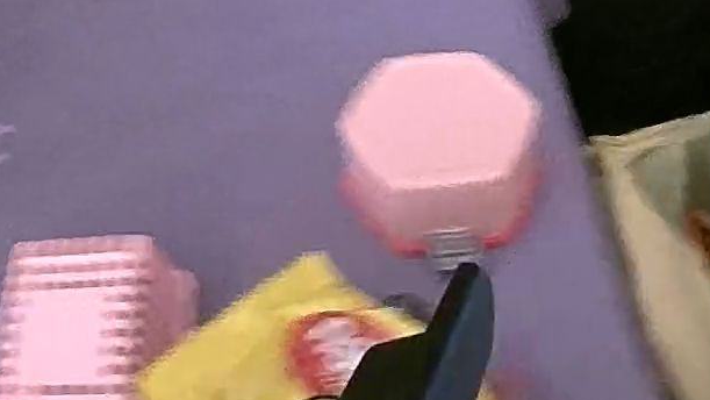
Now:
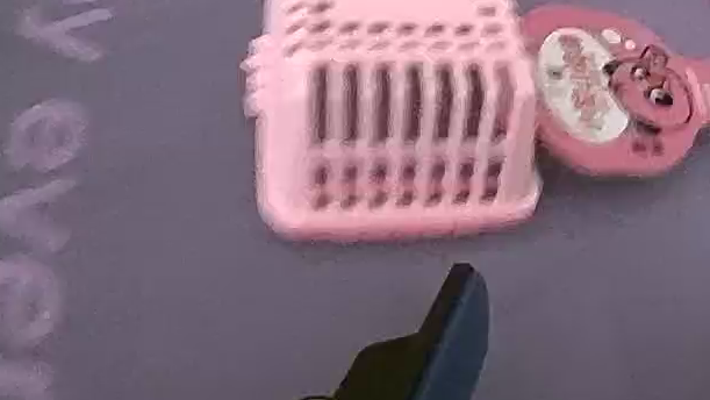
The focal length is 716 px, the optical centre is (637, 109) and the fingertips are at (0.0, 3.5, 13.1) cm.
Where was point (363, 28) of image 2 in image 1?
[36, 390]
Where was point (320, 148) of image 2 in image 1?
out of view
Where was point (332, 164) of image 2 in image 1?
out of view
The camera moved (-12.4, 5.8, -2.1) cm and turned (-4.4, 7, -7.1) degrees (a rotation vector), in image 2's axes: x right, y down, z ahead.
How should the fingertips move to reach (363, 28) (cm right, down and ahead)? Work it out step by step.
In image 1: (36, 390)
Lens distortion: too large to triangulate
Depth by eye: about 12.5 cm
Right of the camera: about -5.1 cm
Down from the camera: about -1.5 cm
Offset = (right, down, depth) - fingertips = (-5.1, -1.5, 12.5) - (0.0, 3.5, 13.1) = (-5.1, -5.0, -0.6) cm
Is that point where the fingertips would close? no
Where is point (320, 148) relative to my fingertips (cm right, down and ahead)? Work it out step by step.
In image 1: out of view, so can't triangulate
Depth by eye: about 11.8 cm
Right of the camera: about -5.6 cm
Down from the camera: about 0.7 cm
Offset = (right, down, depth) - fingertips = (-5.6, 0.7, 11.8) - (0.0, 3.5, 13.1) = (-5.6, -2.8, -1.3) cm
Is that point where the fingertips would close? no
